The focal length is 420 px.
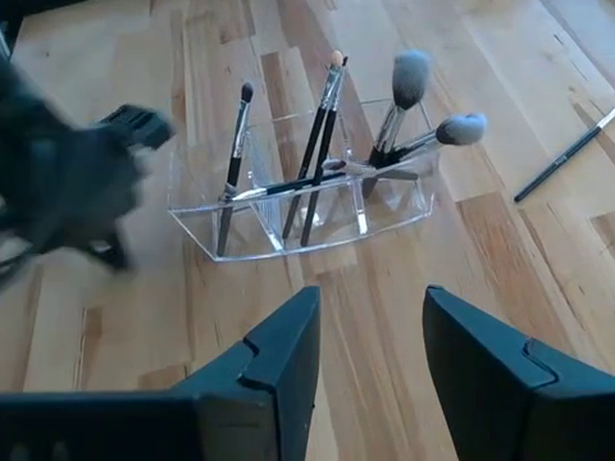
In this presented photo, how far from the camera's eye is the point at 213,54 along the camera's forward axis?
1.587 feet

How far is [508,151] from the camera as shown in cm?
34.2

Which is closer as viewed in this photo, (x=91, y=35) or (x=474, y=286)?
(x=474, y=286)

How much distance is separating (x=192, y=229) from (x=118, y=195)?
0.089 metres

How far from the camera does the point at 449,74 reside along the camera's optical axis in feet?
1.310

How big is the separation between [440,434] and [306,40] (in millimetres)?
410

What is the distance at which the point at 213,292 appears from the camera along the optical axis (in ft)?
1.088

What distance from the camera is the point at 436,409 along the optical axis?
258mm

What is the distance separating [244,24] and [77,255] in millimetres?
321

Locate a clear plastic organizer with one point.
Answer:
(304,192)

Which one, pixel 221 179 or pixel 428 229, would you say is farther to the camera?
pixel 221 179

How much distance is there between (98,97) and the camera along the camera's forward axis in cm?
48.2

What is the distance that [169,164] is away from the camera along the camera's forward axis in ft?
1.345

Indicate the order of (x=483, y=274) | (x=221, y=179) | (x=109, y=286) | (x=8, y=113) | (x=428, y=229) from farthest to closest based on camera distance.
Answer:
(x=221, y=179) > (x=109, y=286) > (x=428, y=229) > (x=483, y=274) > (x=8, y=113)

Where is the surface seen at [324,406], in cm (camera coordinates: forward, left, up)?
(27.3, -1.2, -11.6)

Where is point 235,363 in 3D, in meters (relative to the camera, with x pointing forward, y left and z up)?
(0.066, 0.011, -0.021)

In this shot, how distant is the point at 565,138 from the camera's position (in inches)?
13.26

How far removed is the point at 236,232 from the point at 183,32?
304 mm
